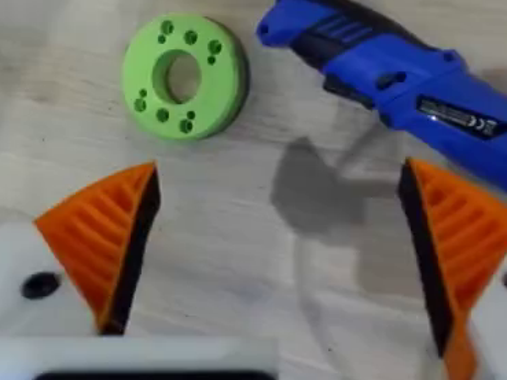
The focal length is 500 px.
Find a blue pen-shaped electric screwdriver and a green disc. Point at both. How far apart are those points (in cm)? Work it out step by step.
Blue pen-shaped electric screwdriver: pixel (404, 77), depth ≈ 28.1 cm
Green disc: pixel (177, 34), depth ≈ 34.3 cm
Gap in the image plane ≈ 14.3 cm
Depth gap = 34.3 - 28.1 = 6.2 cm
Straight-line distance = √(gap in the image plane² + depth gap²) = √(14.3² + 6.2²) = 15.6 cm
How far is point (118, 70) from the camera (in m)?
0.382
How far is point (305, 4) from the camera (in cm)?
30.0
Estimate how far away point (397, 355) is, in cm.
33.4
